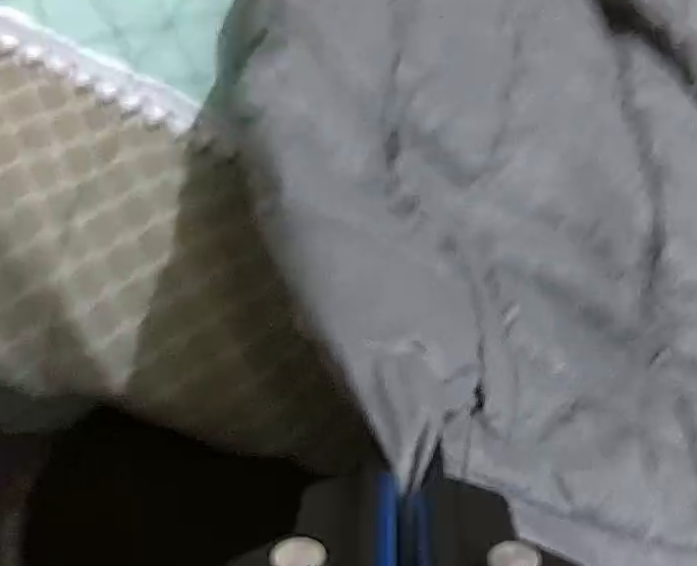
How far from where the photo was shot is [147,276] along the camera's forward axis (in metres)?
0.18

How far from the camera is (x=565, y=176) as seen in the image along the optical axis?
0.939 ft

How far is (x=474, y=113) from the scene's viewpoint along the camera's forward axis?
26.8 centimetres

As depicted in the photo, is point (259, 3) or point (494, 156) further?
point (494, 156)

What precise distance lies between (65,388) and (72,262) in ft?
0.15

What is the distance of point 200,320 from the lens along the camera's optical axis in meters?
0.19

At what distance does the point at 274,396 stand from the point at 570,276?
0.14m

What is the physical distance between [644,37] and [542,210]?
239mm

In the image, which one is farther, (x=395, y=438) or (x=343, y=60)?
(x=343, y=60)

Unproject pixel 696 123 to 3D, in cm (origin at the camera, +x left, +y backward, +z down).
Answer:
(-25.1, -39.7, -11.8)

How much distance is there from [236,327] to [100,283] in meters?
0.05

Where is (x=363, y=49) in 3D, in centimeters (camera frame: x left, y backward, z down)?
(-0.5, -23.5, -9.2)

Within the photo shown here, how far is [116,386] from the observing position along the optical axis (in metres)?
0.19

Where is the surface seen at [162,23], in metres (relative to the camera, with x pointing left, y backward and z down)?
(0.070, -0.213, -0.096)

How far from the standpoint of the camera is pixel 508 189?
26.3 centimetres

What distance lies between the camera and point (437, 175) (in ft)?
0.81

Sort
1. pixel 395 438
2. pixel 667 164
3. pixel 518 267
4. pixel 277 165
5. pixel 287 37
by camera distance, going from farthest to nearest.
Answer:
pixel 667 164 → pixel 518 267 → pixel 287 37 → pixel 277 165 → pixel 395 438

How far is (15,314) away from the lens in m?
0.17

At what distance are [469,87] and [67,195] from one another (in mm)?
184

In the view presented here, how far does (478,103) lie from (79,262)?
0.612 feet

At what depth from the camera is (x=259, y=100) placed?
0.595ft

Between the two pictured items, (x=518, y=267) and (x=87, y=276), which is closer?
(x=87, y=276)

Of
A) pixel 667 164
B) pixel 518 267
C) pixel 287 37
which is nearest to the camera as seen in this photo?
pixel 287 37
